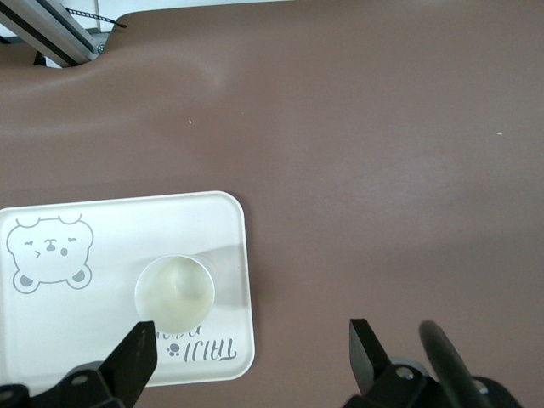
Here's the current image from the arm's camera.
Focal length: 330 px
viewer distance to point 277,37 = 41 centimetres
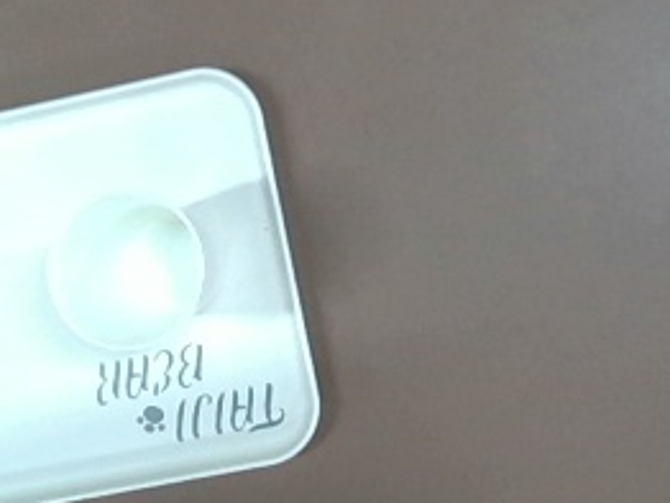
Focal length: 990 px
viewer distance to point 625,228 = 53 centimetres
